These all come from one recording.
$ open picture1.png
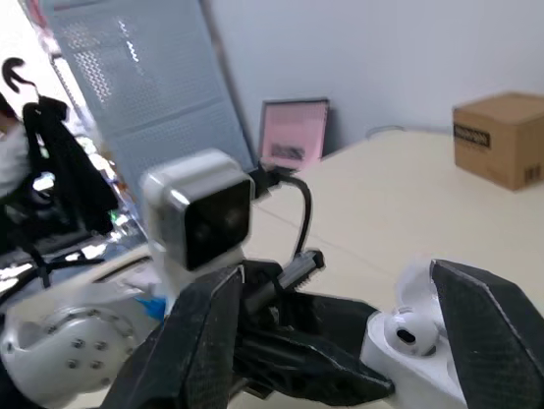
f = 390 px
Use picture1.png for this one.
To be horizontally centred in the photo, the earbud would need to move left.
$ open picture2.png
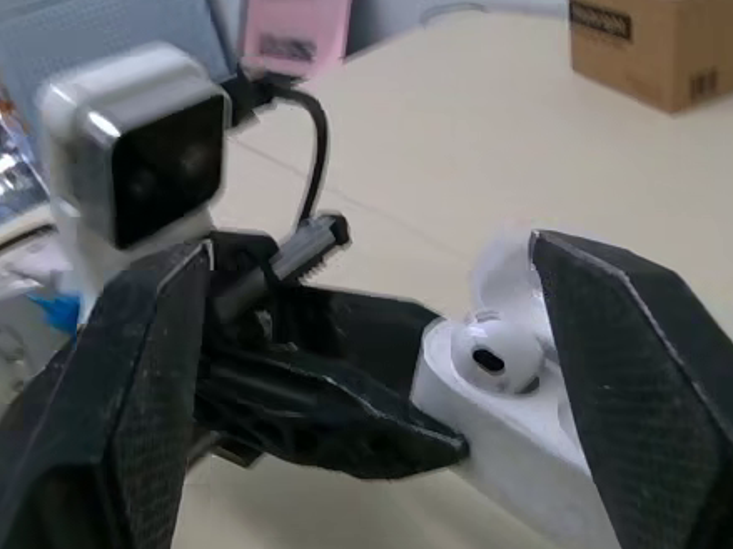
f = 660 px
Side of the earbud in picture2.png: right.
